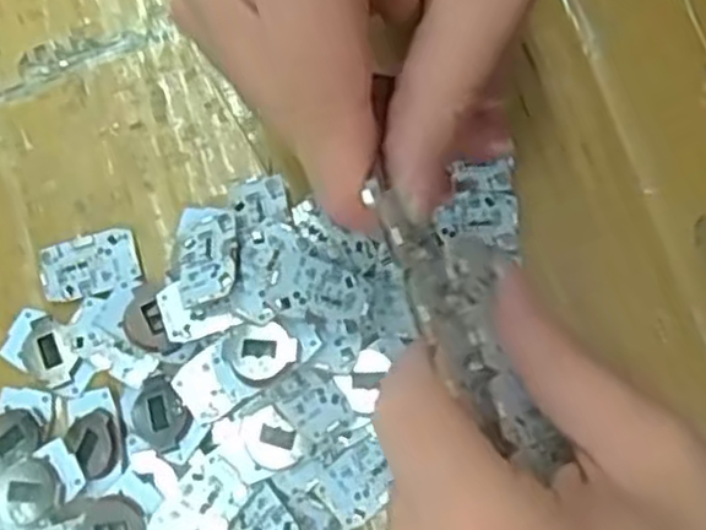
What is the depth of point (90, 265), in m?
0.263
